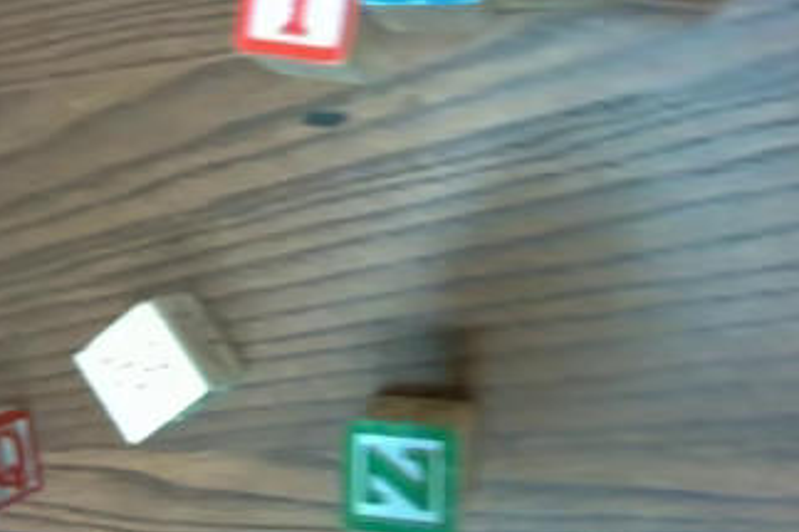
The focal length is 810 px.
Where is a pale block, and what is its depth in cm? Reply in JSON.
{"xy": [159, 362], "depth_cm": 22.1}
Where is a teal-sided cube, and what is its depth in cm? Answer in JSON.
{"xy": [406, 446], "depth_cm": 20.4}
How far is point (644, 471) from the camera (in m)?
0.219
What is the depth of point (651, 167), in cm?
21.2
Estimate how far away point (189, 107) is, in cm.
24.5
